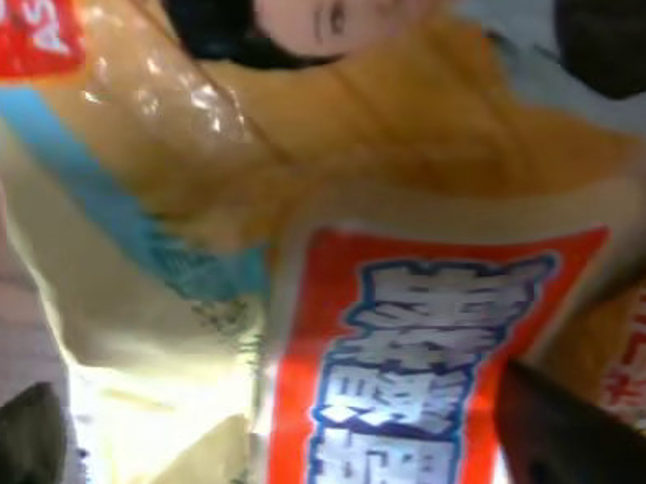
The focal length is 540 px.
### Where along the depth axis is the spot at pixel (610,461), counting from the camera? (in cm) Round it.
7

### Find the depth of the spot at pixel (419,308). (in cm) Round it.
9

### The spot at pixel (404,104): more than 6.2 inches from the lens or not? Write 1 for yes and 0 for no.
0

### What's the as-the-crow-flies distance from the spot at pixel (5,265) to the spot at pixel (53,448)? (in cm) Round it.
5

